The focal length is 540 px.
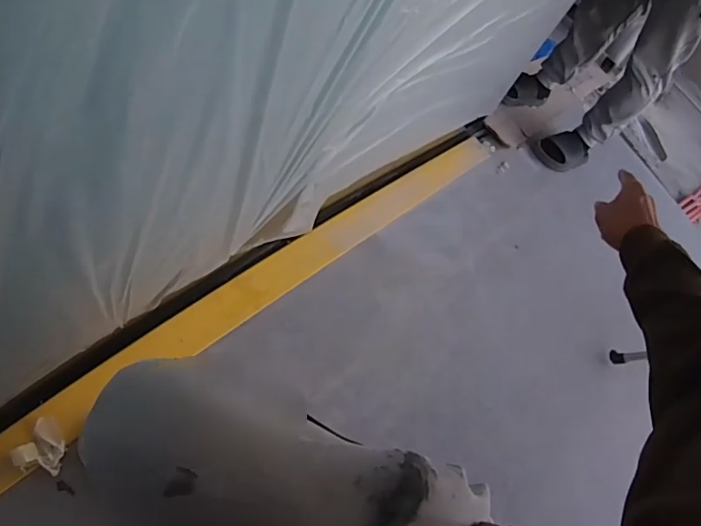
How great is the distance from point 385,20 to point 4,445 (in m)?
0.738

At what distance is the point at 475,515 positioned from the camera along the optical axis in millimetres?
395

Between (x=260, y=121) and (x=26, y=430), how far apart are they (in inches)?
20.44

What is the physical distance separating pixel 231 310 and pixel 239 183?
28.1 centimetres

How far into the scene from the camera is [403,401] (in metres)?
0.893

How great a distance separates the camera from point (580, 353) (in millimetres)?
1141

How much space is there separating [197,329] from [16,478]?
37.1 centimetres

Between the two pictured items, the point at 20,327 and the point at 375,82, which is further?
the point at 375,82

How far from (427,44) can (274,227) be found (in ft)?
1.209

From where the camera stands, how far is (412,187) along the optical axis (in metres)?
1.236

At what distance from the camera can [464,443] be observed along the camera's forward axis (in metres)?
0.887

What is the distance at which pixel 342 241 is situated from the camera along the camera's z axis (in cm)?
105.3

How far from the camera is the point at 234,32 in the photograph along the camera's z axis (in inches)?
16.29

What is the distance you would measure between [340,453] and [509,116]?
1.442 meters

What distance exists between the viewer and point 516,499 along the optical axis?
0.871m

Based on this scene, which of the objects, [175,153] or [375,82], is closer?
[175,153]

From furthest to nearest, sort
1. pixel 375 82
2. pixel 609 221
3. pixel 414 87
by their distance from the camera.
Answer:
pixel 414 87
pixel 375 82
pixel 609 221

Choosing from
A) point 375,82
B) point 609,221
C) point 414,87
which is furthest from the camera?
point 414,87

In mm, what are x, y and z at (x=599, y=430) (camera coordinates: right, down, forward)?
(561, 351, 1045)

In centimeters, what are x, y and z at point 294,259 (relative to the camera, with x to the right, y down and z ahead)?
(-10.3, -0.6, 98.1)

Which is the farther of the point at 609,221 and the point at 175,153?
the point at 609,221

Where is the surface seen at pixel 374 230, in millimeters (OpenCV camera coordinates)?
(49, -66, 1095)

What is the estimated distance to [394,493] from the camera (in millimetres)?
353
